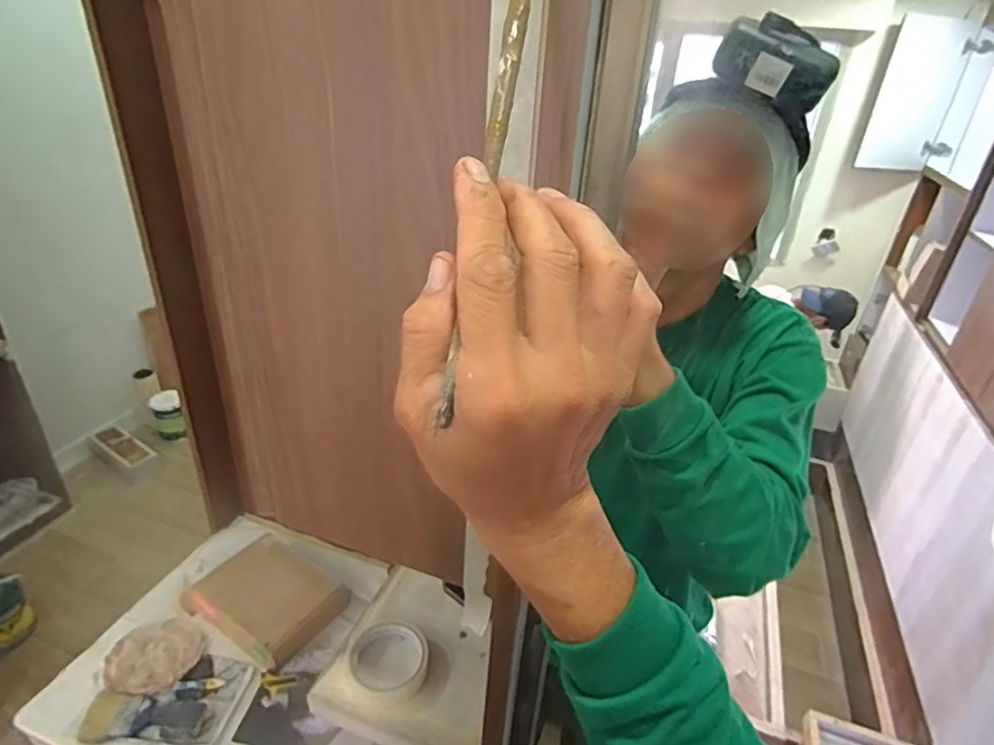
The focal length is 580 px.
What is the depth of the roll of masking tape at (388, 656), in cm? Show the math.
Edges: (347, 660), (429, 660)
True size: about 9.3 cm
Size in the image = 429 - 347 = 82 px
Distance from the camera = focal length * true size / size in the image = 580 * 9.3 / 82 = 65.8 cm
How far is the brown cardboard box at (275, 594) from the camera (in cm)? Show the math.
Edges: (217, 566), (312, 639)
True size: about 27.1 cm
Size in the image = sqrt((312 - 217)^2 + (639 - 566)^2) = 120 px
Distance from the camera = focal length * true size / size in the image = 580 * 27.1 / 120 = 131.0 cm
